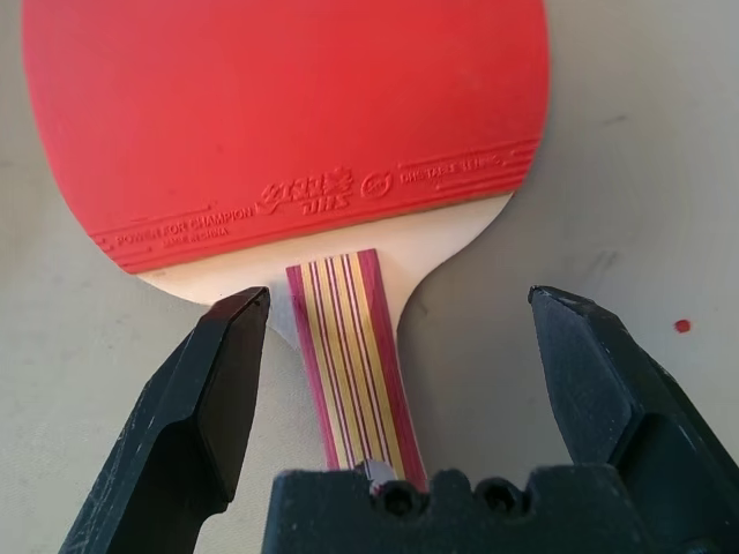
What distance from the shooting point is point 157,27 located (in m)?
0.127

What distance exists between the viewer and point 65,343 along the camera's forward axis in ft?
0.427

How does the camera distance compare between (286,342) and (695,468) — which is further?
(286,342)

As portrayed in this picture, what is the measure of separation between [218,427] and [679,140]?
5.42 inches

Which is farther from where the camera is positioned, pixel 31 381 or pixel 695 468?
pixel 31 381

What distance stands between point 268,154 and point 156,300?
2.13 inches

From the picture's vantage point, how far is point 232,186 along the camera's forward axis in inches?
4.95

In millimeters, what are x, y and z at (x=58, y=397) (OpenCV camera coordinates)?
(-88, 35, 129)

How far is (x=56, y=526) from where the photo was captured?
128 mm

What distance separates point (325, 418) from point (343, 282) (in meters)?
0.038

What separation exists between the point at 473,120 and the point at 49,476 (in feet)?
0.515

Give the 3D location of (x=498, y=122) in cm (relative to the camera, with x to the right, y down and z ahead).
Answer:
(3.7, -4.3, 12.5)

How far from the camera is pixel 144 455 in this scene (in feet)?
0.206

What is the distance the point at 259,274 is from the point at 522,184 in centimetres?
7.8

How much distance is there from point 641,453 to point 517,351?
0.049m

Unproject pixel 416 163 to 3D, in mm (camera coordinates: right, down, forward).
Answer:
(15, -31, 125)

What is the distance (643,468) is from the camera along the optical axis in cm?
7.9

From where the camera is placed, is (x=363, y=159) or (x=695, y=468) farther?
(x=363, y=159)

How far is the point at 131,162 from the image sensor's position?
127 mm

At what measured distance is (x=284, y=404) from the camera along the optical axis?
0.130 meters

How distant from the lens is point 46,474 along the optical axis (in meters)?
0.129
